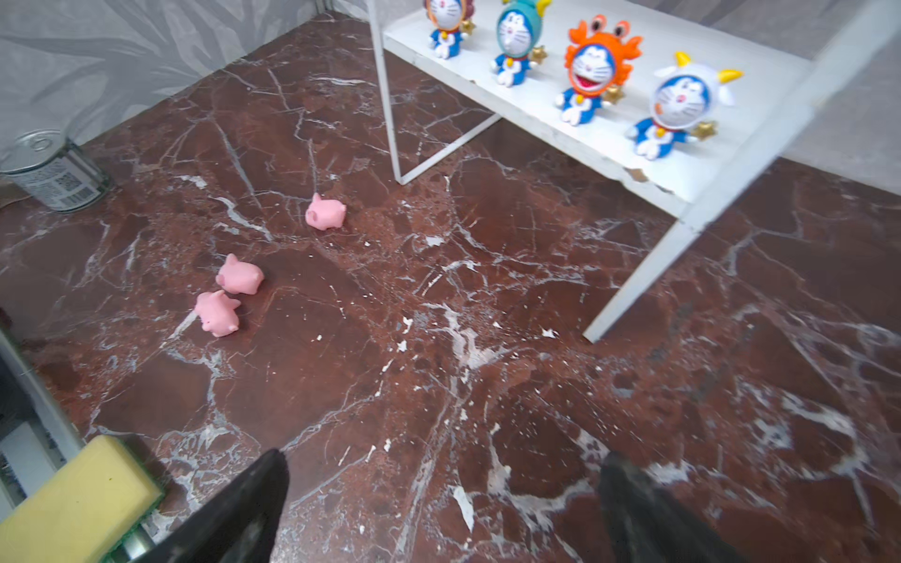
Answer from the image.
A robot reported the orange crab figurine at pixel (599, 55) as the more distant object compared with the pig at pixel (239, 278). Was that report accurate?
no
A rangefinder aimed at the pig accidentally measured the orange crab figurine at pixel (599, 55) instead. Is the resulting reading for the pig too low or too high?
too low
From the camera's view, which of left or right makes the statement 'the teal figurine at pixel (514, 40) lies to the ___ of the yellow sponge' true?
right
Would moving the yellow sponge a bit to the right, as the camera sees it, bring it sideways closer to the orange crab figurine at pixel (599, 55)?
yes
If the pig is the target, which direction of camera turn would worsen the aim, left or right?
right
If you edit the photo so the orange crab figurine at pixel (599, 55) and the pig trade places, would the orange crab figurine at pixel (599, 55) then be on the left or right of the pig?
left
